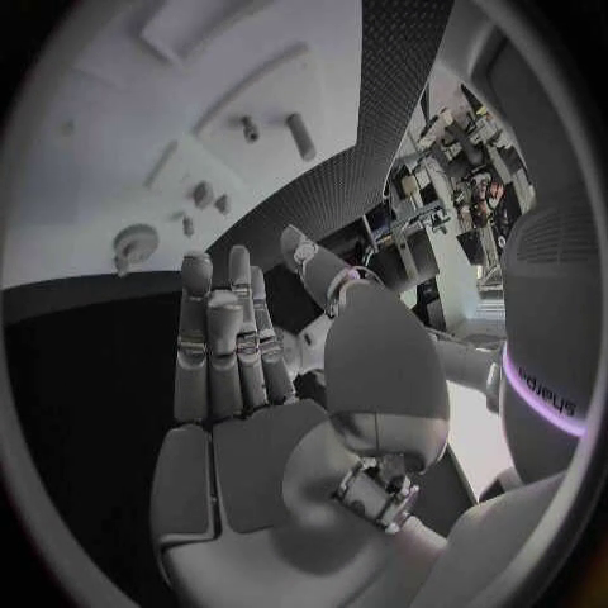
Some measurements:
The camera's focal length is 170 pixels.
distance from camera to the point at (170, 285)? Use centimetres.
33.5
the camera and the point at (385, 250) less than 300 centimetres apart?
yes
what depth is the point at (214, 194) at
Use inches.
7.1
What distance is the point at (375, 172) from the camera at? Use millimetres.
331
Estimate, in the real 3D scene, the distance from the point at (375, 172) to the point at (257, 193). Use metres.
0.285
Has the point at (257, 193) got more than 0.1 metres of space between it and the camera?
yes
